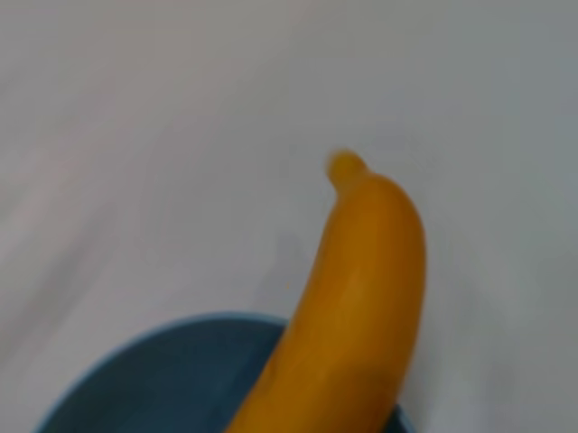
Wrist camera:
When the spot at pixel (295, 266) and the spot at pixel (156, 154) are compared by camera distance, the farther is the spot at pixel (156, 154).
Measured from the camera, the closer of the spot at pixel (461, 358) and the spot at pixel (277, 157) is the spot at pixel (461, 358).
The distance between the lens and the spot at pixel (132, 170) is 344 mm.
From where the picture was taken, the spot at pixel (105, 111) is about 375 mm away.
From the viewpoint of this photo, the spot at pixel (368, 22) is 380 mm away.
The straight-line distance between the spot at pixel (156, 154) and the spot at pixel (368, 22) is 171 mm.
